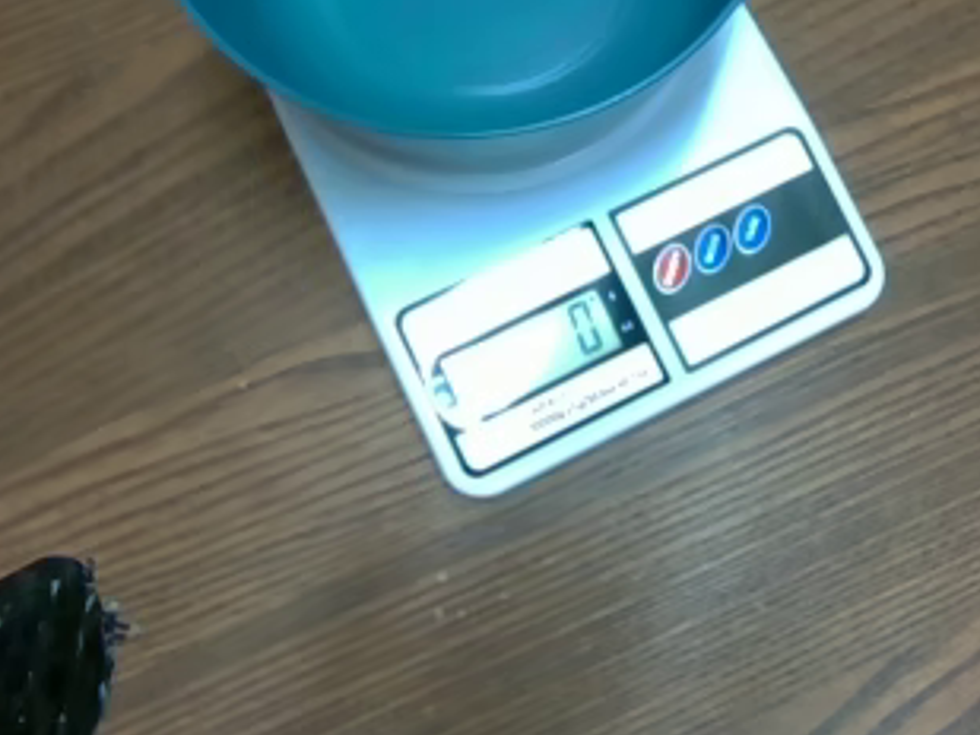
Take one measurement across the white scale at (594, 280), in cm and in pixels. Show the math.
True size ≈ 15.1 cm
Opposite edges: (367, 306), (801, 104)
Size in pixels = √((801 - 367)² + (306 - 104)²) = 479 px
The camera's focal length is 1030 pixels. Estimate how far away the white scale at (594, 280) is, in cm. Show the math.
Depth = focal length · true size / size in pixels = 1030 · 15.1 / 479 = 32.5 cm
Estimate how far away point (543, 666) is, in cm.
31.0
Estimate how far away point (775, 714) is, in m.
0.310
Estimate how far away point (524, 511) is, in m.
0.321
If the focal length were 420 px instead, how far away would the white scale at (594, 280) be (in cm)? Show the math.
Depth = focal length · true size / size in pixels = 420 · 15.1 / 479 = 13.2 cm
